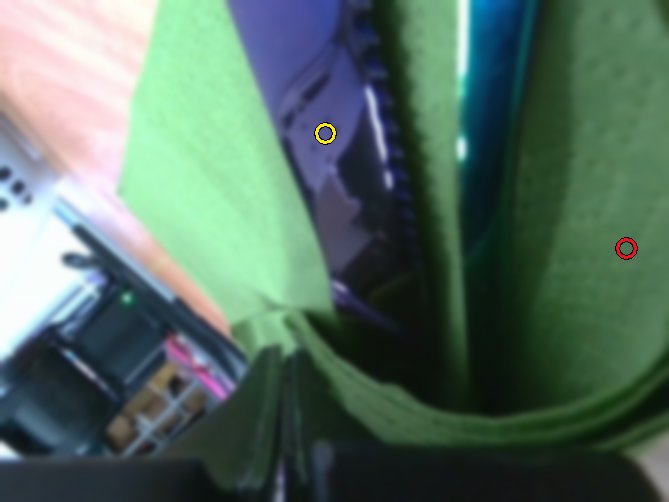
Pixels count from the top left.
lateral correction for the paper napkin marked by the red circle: right
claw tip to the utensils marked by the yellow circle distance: 3.6 inches
